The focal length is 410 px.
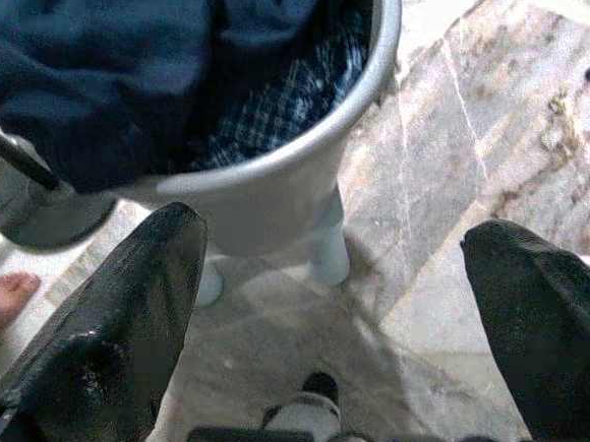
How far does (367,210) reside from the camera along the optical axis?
86.9cm

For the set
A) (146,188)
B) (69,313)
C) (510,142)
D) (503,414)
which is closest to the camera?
(69,313)

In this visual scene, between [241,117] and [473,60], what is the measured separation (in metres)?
0.870

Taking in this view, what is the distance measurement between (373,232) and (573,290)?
2.604ft

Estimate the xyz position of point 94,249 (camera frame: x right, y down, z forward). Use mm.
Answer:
(-420, 60, 859)

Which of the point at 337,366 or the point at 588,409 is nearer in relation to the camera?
the point at 588,409

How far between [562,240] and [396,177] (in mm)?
360

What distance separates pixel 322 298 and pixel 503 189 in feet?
1.491

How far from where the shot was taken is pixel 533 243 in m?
0.080

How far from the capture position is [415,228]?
85.1cm

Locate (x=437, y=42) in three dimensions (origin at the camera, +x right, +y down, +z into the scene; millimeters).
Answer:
(355, -442, 1009)

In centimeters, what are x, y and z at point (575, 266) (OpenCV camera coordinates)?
(5.0, 0.8, 7.2)

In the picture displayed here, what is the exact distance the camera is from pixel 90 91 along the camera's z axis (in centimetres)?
23.0

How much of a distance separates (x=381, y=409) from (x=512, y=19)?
0.969 m

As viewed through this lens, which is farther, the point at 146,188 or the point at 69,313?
the point at 146,188

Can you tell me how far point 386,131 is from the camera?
934 mm

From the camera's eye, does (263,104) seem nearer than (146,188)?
No

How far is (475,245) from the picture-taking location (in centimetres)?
9.8

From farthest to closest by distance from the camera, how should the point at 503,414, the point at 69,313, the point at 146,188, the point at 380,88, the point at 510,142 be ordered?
the point at 510,142 > the point at 503,414 > the point at 380,88 > the point at 146,188 > the point at 69,313

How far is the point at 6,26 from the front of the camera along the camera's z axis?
24.1cm

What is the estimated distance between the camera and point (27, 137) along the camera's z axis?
0.769ft

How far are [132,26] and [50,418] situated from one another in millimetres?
250

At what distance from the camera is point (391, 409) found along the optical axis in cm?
74.0
